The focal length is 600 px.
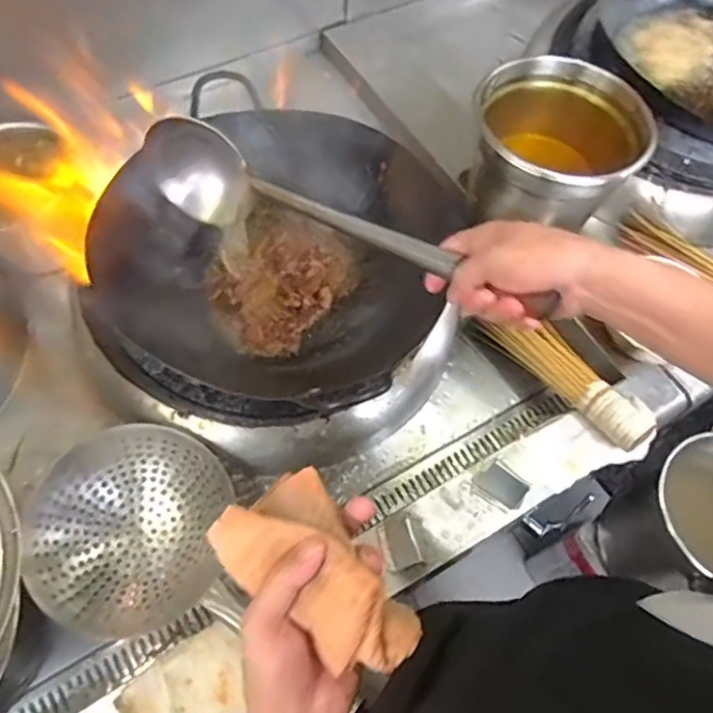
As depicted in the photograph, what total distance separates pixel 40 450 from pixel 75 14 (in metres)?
0.723

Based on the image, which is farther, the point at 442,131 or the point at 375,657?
the point at 442,131

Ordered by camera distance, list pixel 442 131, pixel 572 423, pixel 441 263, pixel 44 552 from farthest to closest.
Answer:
pixel 442 131 > pixel 572 423 > pixel 44 552 > pixel 441 263

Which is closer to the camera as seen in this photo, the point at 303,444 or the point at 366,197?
the point at 303,444

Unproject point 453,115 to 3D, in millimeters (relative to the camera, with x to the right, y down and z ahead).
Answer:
(168, -417, 1040)

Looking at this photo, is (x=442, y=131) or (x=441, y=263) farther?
(x=442, y=131)

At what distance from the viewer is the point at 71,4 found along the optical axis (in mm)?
983

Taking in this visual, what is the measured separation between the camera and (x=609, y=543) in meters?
1.133

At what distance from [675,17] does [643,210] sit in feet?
1.168

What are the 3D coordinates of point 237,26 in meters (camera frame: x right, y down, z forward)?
(-0.215, -0.595, 1.084)

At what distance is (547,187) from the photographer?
0.760 m

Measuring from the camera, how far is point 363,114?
1.072 m

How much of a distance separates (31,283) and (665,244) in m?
0.967

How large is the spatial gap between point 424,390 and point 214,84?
52.1 centimetres

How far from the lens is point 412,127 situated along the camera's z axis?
1.009 meters

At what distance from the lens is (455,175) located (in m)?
0.979

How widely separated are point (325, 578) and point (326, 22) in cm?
108.2

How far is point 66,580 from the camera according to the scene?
2.211ft

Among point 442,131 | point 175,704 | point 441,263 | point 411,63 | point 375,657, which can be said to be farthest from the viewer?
point 411,63

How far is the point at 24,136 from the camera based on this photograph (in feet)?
2.902

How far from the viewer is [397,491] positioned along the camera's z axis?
80.3 cm

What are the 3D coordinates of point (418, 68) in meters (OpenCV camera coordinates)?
(0.115, -0.532, 1.108)

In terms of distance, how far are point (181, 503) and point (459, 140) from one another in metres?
0.713
